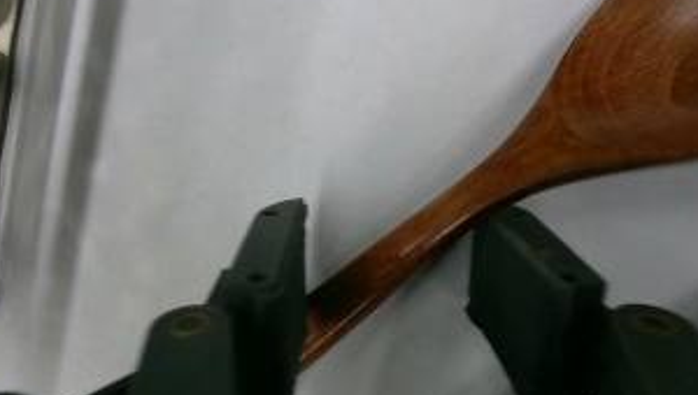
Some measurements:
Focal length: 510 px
[INFO] the spot at pixel (73, 231) camera range (metres): 0.12
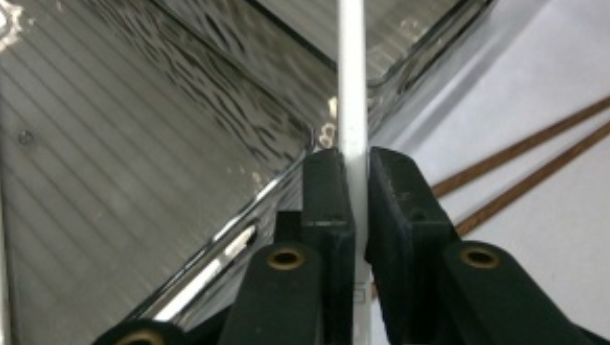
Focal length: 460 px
[INFO] the spot at pixel (464, 26) camera range (metres): 0.24
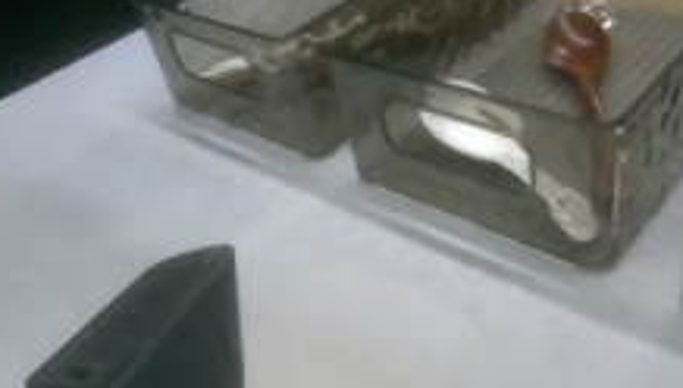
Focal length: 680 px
[INFO] the spot at pixel (205, 148) camera range (metres): 0.43
